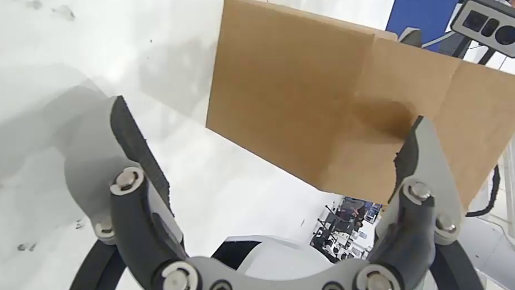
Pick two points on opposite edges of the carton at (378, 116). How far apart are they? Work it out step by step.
Physical size: about 15.7 cm
Edge pixels: (213, 76), (505, 148)
Size in pixels = sqrt((505 - 213)^2 + (148 - 76)^2) = 301 px
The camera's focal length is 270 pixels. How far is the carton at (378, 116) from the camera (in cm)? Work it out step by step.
Distance from the camera = focal length * physical size / size in pixels = 270 * 15.7 / 301 = 14.1 cm
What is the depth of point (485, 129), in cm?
12.6
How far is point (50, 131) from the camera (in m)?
0.092
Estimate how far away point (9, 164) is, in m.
0.083
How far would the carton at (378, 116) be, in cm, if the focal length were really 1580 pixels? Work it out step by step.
Distance from the camera = focal length * physical size / size in pixels = 1580 * 15.7 / 301 = 82.4 cm
